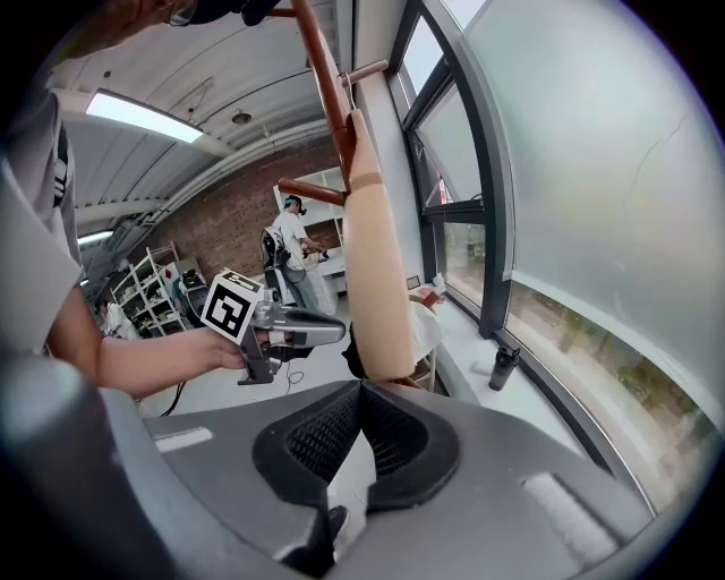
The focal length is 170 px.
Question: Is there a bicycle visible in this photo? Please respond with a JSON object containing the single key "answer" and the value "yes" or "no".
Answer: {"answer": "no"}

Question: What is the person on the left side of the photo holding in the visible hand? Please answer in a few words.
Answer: A grey device with a marker cube

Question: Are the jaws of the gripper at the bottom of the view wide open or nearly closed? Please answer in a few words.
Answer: Nearly closed

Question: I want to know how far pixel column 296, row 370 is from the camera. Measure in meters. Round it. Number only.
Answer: 1.5

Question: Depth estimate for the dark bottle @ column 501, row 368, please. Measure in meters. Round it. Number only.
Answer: 0.5

